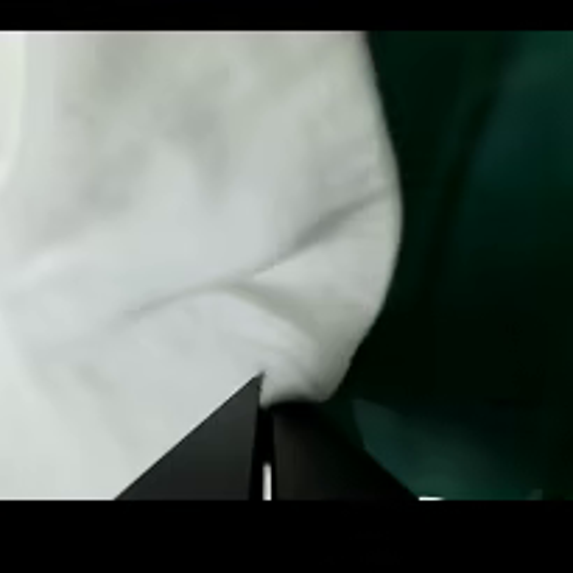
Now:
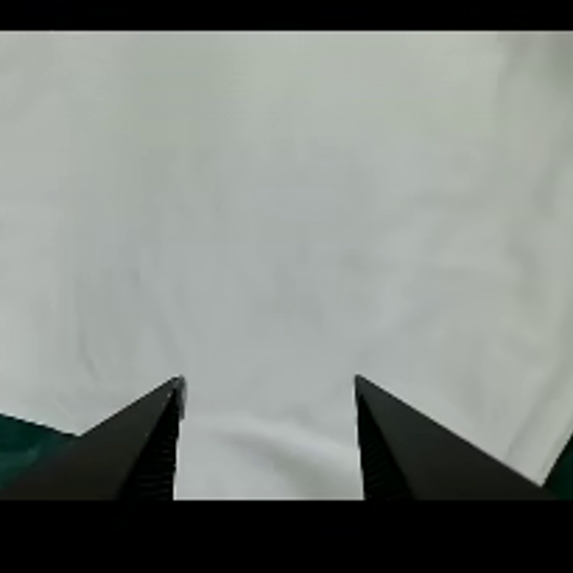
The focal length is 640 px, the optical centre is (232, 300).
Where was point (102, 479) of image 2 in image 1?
on the gripper
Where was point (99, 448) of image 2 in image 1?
on the gripper
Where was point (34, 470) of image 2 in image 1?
on the gripper
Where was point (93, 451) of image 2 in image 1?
on the gripper
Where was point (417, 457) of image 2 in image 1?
on the gripper
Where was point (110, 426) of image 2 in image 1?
on the gripper
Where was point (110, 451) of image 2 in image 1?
on the gripper
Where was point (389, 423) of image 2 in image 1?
on the gripper
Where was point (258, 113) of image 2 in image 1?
out of view
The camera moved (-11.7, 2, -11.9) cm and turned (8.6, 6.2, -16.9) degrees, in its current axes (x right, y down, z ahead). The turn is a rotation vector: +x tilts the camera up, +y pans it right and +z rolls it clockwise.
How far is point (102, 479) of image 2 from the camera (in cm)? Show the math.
Match in image 1: it moves with the camera, so can't triangulate
Depth ≈ 11.1 cm
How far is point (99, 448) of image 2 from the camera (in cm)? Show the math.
Match in image 1: it moves with the camera, so can't triangulate
Depth ≈ 12.3 cm
